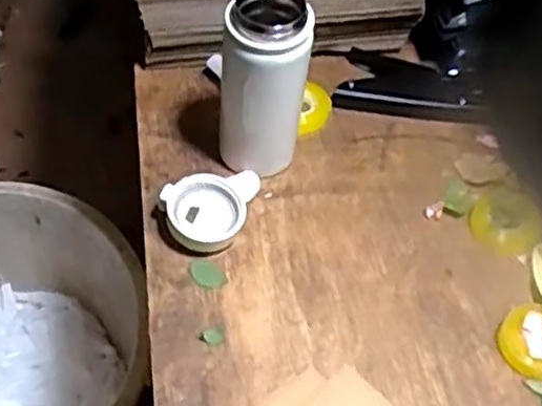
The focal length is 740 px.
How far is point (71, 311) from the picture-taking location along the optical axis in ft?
4.319

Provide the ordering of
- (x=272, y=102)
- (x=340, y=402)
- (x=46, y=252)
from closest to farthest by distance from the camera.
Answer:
(x=340, y=402)
(x=272, y=102)
(x=46, y=252)

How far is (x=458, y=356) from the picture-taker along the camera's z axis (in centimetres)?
59.7

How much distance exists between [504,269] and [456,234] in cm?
5.0

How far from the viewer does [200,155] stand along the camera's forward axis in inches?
27.59

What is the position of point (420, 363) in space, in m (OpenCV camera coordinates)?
(0.118, 0.127, 0.593)

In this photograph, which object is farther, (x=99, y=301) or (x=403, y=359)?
(x=99, y=301)

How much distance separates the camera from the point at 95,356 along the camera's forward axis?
51.58 inches

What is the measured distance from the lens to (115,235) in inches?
47.06

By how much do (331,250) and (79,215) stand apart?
63.0 centimetres

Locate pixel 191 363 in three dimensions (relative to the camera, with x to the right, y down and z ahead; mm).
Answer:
(-62, 126, 577)

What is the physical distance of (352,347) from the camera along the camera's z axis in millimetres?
597

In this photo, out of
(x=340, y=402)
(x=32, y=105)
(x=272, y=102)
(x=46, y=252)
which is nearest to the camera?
(x=340, y=402)

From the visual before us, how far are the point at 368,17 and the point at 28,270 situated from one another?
82.3 centimetres

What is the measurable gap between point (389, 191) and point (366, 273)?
0.094 metres

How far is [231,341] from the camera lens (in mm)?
592

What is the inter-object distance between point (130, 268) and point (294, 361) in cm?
70.7

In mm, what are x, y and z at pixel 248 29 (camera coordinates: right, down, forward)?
(-17, -132, 560)

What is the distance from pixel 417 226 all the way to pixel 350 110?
14.3 centimetres

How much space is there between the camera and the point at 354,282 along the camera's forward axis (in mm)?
630

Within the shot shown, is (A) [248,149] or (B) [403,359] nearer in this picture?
(B) [403,359]

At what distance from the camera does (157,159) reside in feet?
2.311

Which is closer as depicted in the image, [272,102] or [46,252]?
[272,102]
